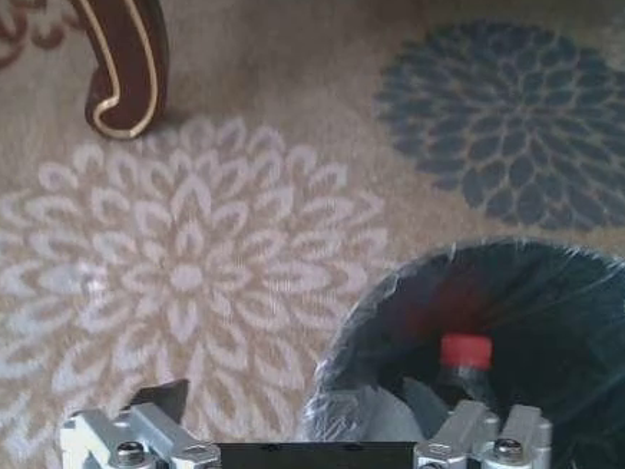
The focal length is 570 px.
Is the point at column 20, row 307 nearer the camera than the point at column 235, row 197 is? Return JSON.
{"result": true}
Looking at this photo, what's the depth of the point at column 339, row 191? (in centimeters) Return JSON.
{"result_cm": 63.6}
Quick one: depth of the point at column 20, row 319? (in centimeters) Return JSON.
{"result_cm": 50.5}
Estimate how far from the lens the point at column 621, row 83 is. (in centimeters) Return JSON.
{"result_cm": 79.7}
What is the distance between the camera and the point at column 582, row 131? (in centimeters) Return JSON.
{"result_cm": 73.5}
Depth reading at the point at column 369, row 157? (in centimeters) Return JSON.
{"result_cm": 67.1}
